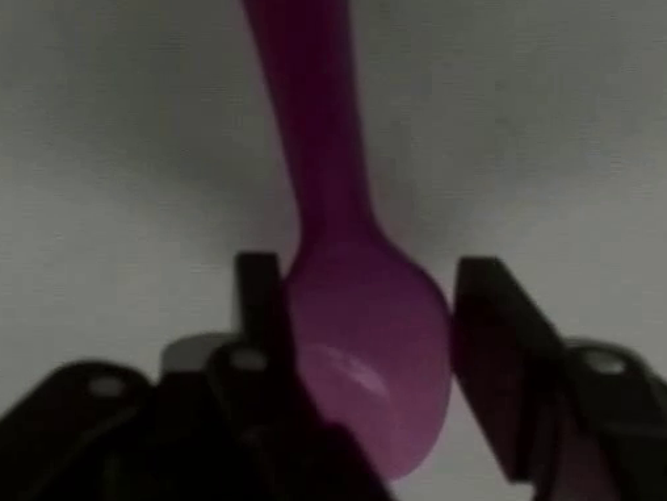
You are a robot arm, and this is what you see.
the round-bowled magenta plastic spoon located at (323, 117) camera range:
0.154 m
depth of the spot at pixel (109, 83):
0.164 m
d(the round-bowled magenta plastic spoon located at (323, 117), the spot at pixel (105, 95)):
0.040 m
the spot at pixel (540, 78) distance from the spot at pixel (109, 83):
0.077 m
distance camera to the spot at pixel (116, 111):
0.167 m
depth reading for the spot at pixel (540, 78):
0.179 m
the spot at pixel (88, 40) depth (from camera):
0.159 m
